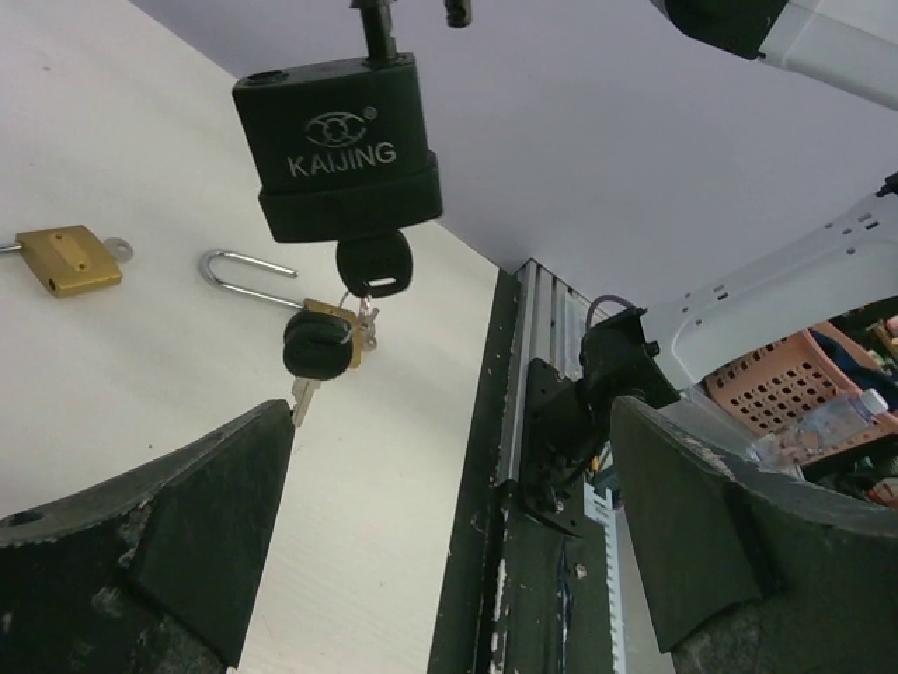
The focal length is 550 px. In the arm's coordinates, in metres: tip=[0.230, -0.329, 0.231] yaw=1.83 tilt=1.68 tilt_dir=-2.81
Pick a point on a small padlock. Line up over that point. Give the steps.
Small padlock: at (70, 260)
Going straight down, the gripper lands at: (217, 644)
Error right in the image: about -0.157 m
Error up in the image: about 0.188 m
Image right, in the arm's axes = (cos(yaw), sin(yaw)) = (cos(1.83), sin(1.83)) = (-0.256, 0.967)
Image up, in the arm's axes = (-sin(yaw), cos(yaw)) = (-0.967, -0.256)
Move = error right * image right + error up * image up = -0.157 * (-0.256, 0.967) + 0.188 * (-0.967, -0.256) = (-0.142, -0.200) m
Target = tip + move = (0.230, -0.329) + (-0.142, -0.200) = (0.088, -0.529) m
Distance to move = sqrt((-0.142)^2 + (-0.200)^2) = 0.245 m
Lined up to begin with (within 0.02 m)? 0.245 >= 0.02, so no
